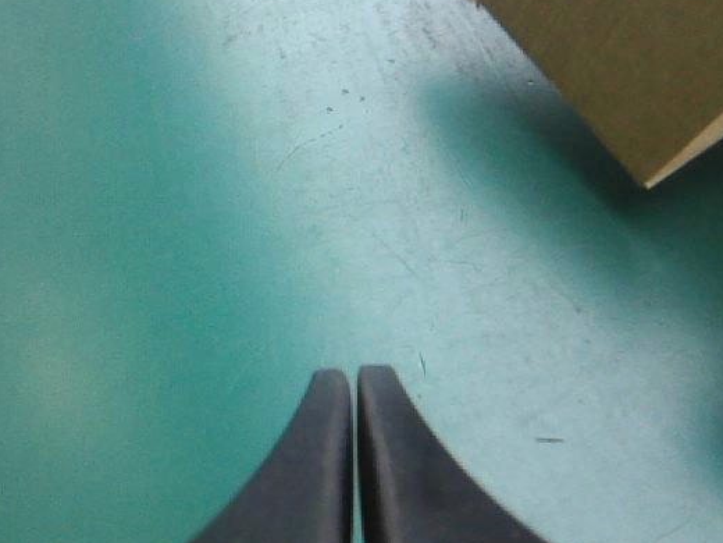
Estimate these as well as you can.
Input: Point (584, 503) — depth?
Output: 23.6 cm
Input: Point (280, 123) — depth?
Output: 32.9 cm
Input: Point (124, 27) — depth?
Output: 37.3 cm
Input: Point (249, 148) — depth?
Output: 32.3 cm
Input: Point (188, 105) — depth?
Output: 34.0 cm
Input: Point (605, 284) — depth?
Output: 27.3 cm
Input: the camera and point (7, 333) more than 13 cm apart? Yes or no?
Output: Yes
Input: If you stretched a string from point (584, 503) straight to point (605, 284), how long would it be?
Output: 8.3 cm
